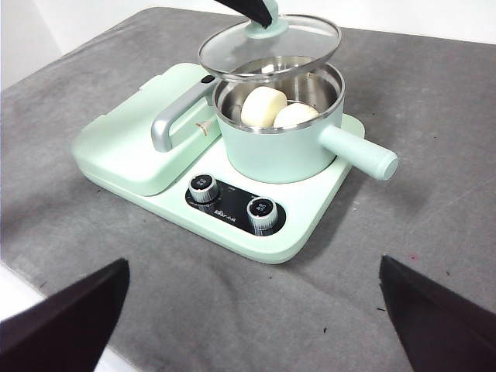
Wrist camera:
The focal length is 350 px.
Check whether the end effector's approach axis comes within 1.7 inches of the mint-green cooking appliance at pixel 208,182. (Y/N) N
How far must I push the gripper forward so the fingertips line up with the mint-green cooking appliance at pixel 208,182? 28.5 centimeters
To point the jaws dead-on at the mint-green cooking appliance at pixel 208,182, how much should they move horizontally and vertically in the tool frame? left by 5.4 centimeters, down by 7.6 centimeters
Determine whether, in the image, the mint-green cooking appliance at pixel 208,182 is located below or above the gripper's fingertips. above
